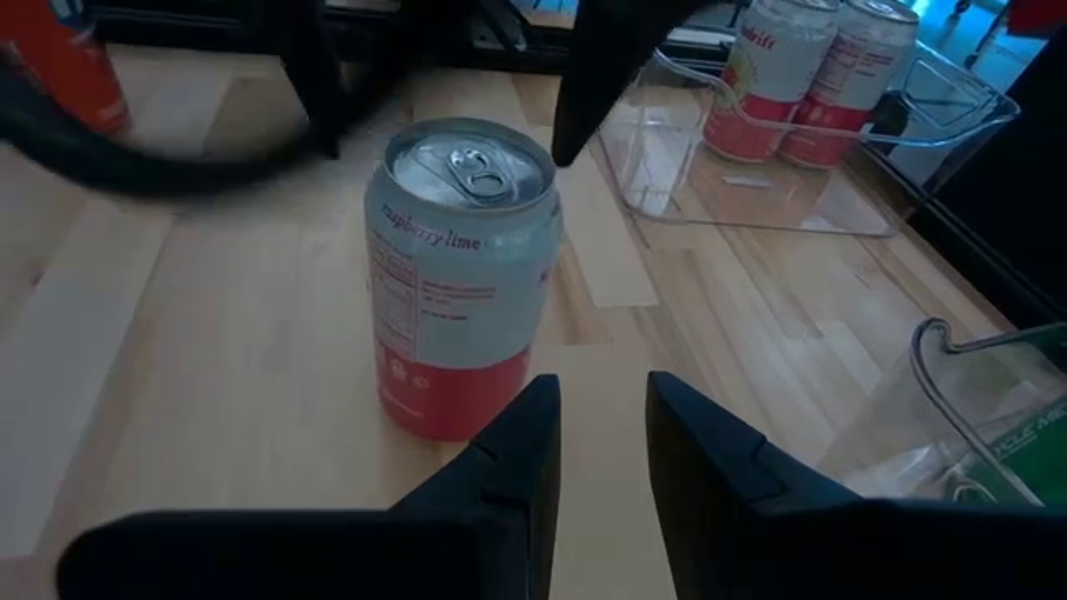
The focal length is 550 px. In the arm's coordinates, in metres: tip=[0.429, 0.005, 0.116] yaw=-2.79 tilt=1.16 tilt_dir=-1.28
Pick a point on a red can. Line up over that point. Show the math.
Red can: at (872, 47)
Where the gripper would land: below the picture
Error right in the picture: about 0.233 m
Error up in the picture: about 0.342 m
Picture right, in the arm's axes = (cos(yaw), sin(yaw)) = (cos(-2.79), sin(-2.79)) = (-0.939, -0.344)
Picture up, in the arm's axes = (-sin(yaw), cos(yaw)) = (0.344, -0.939)
Move = error right * picture right + error up * picture up = 0.233 * (-0.939, -0.344) + 0.342 * (0.344, -0.939) = (-0.101, -0.401) m
Goal = tip + move = (0.429, 0.005) + (-0.101, -0.401) = (0.328, -0.396) m
Length of the move = sqrt((-0.101)^2 + (-0.401)^2) = 0.414 m
Lined up to begin with (within 0.02 m)? 0.414 >= 0.02, so no
